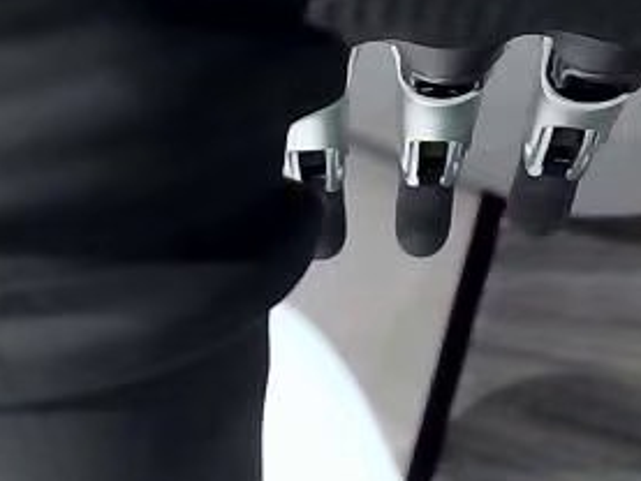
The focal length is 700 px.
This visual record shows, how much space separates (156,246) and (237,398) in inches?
0.69

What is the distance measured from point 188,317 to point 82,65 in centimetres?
1.9

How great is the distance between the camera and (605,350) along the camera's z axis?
0.866 meters

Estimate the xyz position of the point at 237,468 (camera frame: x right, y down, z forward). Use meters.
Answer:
(-0.008, 0.022, 0.065)

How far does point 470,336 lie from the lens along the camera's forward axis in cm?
112.2

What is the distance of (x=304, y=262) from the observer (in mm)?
65

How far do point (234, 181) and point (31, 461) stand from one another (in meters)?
0.028

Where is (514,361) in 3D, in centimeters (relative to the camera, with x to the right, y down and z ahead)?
(28.5, 17.7, 101.0)

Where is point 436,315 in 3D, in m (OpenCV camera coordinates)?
(0.162, 0.105, 0.982)

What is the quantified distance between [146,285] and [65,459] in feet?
0.054

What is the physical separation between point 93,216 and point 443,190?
0.149m

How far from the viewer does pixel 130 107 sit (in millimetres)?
49

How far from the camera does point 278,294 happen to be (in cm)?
6.2

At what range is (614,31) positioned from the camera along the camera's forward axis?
0.303 feet

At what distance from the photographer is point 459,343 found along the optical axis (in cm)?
101.4

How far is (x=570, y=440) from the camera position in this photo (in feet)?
2.837

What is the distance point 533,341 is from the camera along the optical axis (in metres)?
0.992
